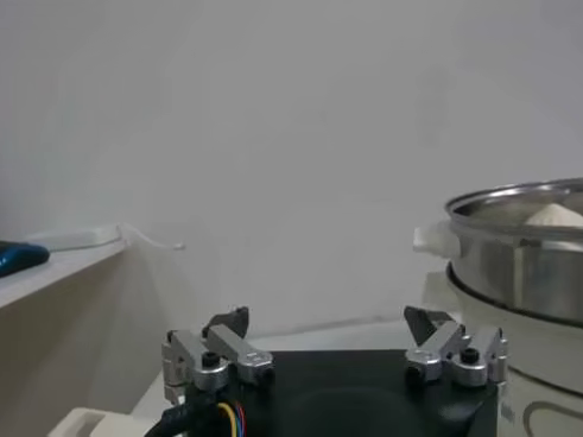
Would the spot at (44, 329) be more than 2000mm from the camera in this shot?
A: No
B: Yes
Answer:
A
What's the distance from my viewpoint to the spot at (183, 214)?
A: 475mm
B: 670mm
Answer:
B
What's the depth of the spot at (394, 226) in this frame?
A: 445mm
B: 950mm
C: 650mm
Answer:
C
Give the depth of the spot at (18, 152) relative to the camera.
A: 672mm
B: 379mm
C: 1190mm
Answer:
A
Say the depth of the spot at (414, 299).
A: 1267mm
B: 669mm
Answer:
B
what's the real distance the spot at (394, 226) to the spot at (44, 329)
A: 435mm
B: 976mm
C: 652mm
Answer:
C
